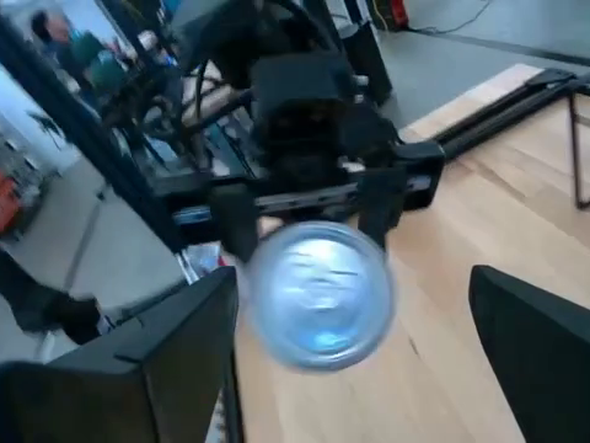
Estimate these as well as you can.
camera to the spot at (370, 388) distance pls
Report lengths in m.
0.459
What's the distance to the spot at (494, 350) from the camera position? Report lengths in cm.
9.4
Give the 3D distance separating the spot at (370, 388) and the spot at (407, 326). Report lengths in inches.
3.5
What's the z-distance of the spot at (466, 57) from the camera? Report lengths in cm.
282.5
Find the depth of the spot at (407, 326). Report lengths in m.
0.497
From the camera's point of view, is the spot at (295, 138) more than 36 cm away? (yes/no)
No
